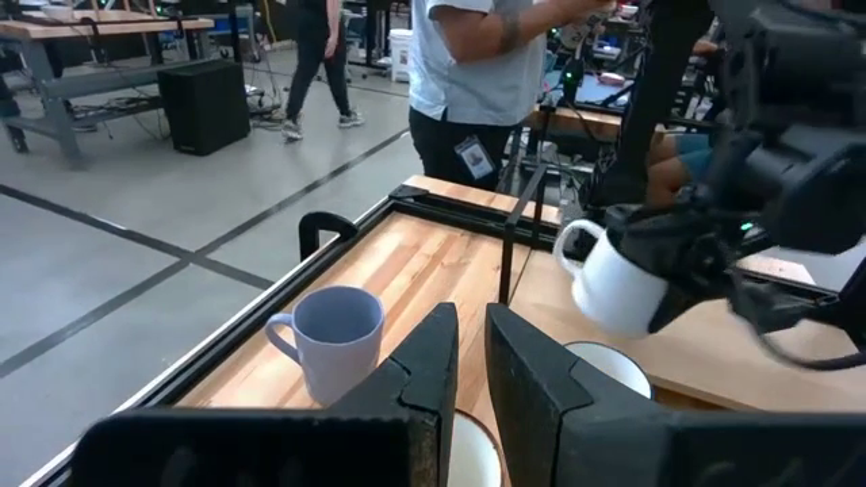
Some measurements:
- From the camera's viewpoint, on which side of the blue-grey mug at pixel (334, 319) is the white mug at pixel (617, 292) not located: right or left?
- Left
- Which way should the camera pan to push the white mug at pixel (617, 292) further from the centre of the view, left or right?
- Left
